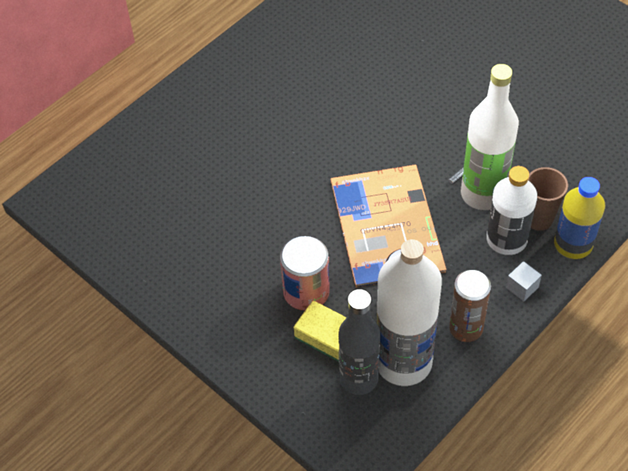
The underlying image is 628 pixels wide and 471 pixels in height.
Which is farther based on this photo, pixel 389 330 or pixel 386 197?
pixel 386 197

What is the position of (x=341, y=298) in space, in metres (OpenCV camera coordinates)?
(0.043, 0.101, 1.890)

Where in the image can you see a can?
(304, 272)

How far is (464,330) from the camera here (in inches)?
71.06

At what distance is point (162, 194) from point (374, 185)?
14.28 inches

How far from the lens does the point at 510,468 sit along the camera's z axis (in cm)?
241.9

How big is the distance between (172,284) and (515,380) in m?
0.936

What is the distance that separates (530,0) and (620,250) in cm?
72.7

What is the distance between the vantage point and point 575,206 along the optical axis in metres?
1.828

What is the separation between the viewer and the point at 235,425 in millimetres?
2491

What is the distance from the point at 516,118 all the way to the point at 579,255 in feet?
0.840

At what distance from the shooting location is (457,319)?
1793mm

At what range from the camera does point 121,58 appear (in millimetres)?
3094

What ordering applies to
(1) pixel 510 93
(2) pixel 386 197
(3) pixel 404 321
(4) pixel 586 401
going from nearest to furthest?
(3) pixel 404 321 < (2) pixel 386 197 < (1) pixel 510 93 < (4) pixel 586 401

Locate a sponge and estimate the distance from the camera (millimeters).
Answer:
(319, 329), 1819 millimeters

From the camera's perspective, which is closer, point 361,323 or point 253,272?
point 361,323

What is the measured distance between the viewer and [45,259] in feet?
8.995

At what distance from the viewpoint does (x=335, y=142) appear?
2.072 m

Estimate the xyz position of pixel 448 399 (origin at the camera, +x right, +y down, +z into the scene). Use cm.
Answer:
(20.4, 24.8, 178.5)
